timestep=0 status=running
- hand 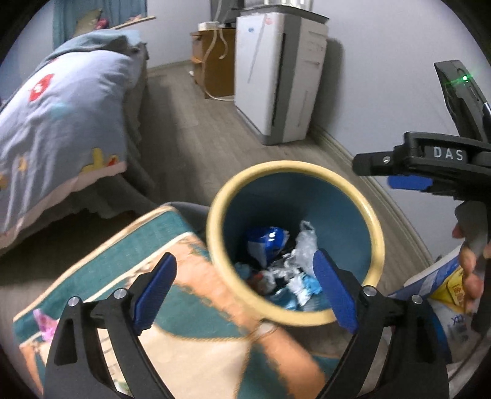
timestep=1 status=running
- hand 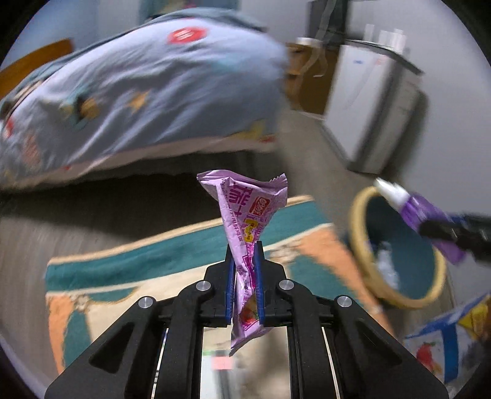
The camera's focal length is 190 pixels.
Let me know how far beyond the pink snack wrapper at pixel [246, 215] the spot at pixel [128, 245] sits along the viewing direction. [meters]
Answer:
0.125 m.
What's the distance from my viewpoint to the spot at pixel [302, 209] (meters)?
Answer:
0.308 m.
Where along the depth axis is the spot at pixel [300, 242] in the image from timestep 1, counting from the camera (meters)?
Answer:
0.270 m.
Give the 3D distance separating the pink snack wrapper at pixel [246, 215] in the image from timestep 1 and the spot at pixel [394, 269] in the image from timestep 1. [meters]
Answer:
0.490 m.
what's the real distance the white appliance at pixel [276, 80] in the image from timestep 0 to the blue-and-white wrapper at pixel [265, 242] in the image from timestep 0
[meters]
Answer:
0.564 m.
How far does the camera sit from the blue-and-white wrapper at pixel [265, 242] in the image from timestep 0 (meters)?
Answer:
0.358 m.
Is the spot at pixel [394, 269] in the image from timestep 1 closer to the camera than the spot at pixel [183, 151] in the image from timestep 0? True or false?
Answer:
True.
